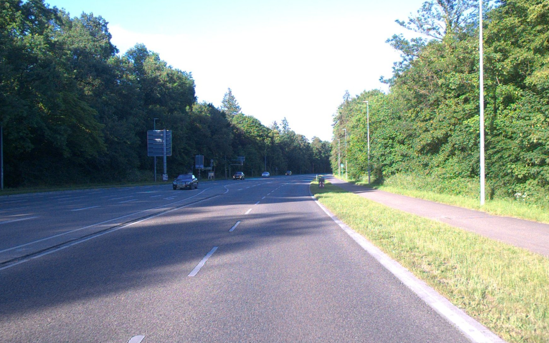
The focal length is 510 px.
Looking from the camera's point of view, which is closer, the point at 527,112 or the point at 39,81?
the point at 527,112

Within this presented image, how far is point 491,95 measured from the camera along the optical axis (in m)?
23.2

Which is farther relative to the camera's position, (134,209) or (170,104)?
(170,104)

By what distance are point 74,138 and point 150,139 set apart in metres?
17.5

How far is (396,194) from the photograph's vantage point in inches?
1356

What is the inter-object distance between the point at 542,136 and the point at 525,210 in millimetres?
2396

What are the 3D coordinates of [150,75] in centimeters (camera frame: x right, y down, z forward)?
(-1715, -1264, 7113)

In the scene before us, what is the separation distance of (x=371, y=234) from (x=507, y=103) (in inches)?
528

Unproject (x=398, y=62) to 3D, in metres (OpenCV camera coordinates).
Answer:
(10.25, -8.61, 42.29)

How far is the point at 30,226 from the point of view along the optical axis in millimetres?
14913

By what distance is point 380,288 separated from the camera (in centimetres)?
710

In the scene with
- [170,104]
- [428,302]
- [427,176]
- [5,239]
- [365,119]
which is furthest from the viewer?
[170,104]

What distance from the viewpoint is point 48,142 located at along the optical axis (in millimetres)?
50623

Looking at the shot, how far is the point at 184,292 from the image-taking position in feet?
22.4

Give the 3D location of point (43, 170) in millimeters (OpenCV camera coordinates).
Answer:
(-20885, -126, 46494)

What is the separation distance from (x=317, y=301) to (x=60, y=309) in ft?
9.97

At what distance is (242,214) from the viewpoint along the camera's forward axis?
1986cm

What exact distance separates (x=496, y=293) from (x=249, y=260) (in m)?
4.24

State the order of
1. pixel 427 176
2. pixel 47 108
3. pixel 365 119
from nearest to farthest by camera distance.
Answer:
pixel 427 176 → pixel 47 108 → pixel 365 119

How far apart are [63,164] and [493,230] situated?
4430cm

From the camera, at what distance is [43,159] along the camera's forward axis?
50.4 metres

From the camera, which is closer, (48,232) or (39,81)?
(48,232)

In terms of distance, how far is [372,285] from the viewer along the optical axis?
7286 mm
